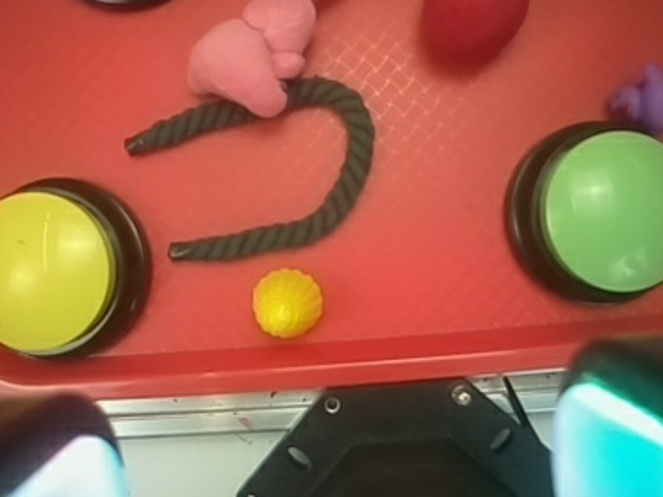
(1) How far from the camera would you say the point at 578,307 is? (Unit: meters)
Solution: 0.285 m
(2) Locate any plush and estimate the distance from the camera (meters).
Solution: 252,56, 0.252 m
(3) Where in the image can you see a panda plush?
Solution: I don't see the panda plush anywhere in the frame.
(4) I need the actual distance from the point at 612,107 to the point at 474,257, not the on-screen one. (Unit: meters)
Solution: 0.101 m
